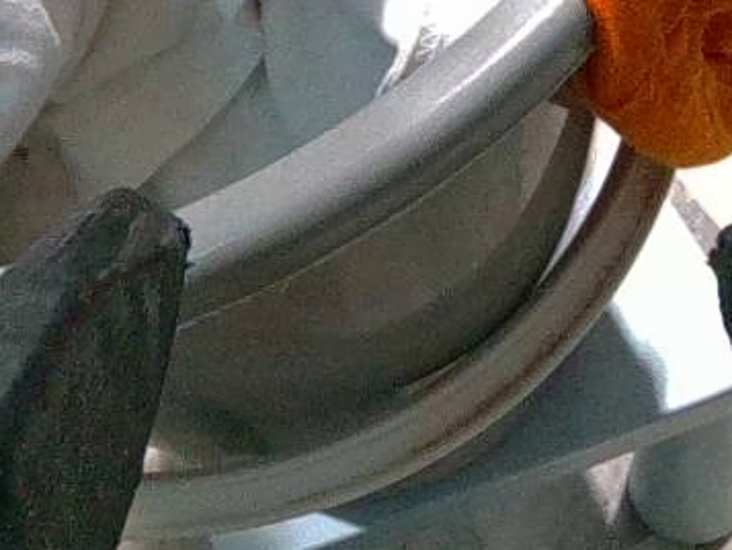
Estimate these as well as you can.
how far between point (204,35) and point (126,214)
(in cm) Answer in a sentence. Point (204,35) and point (126,214) sit about 9.5 cm from each other.
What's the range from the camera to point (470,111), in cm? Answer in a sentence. In this image, the depth of point (470,111) is roughly 12.2 cm.
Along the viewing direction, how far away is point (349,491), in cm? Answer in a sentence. In camera coordinates, point (349,491) has a depth of 21.1 cm.
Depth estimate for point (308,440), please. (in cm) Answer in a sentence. The distance from the camera to point (308,440) is 21.0 cm.
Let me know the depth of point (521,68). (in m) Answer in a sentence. Point (521,68) has a depth from the camera of 0.124 m.
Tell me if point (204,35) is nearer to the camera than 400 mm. yes
